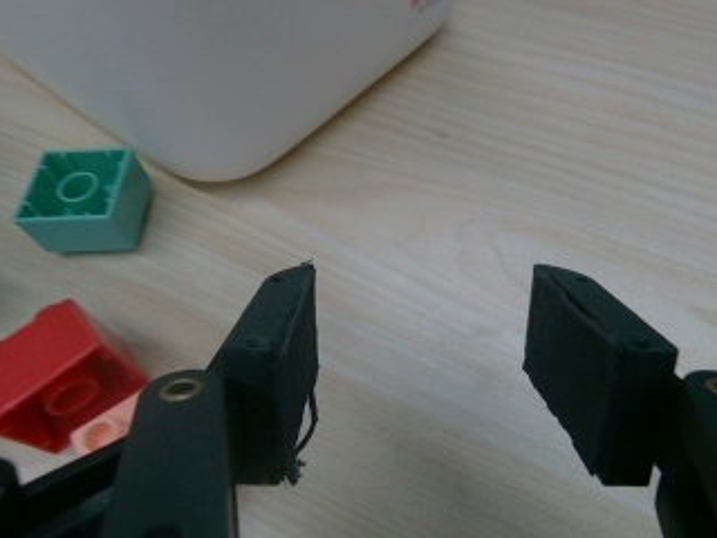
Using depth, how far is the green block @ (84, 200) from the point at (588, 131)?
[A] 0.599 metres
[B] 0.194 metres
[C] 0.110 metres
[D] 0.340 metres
B
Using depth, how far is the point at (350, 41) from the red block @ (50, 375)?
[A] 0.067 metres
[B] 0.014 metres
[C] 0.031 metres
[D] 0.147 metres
D
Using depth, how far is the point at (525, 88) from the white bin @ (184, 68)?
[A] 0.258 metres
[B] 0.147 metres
B
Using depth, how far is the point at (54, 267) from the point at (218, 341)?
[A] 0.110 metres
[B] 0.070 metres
B
